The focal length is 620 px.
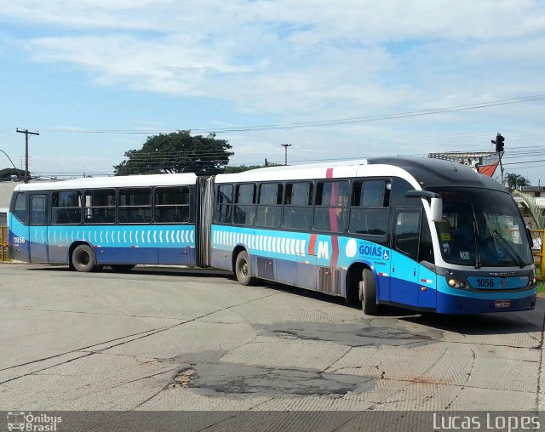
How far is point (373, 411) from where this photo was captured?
624 centimetres

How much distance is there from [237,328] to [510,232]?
504 centimetres

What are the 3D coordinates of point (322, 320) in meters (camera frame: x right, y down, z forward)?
(0.94, 1.96, 11.68)

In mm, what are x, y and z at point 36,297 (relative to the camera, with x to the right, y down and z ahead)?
(-5383, 1852, 14172)

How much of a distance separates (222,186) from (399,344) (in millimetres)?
9714

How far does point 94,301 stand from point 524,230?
8901 mm

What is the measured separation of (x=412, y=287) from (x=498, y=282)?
1403 millimetres

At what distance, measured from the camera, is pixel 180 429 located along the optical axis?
5.74 meters

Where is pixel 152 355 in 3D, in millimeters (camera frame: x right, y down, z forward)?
(-1723, 1991, 8898)

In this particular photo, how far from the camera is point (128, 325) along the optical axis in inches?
439

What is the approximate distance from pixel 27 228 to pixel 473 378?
18.4 metres

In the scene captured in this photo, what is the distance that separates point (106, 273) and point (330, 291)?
33.4ft

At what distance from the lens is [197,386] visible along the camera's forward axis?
725 centimetres

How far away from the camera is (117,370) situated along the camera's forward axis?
8062 millimetres

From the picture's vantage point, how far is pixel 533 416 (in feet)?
19.9

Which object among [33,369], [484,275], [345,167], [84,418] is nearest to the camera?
[84,418]

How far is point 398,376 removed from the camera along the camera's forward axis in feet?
25.0

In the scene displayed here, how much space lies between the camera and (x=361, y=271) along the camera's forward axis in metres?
12.5

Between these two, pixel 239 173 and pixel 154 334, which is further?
pixel 239 173

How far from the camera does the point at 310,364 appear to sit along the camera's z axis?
8.26 metres

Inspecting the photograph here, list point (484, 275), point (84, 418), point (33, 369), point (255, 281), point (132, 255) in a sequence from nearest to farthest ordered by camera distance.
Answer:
1. point (84, 418)
2. point (33, 369)
3. point (484, 275)
4. point (255, 281)
5. point (132, 255)

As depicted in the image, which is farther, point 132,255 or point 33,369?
point 132,255

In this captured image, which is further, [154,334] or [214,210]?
[214,210]
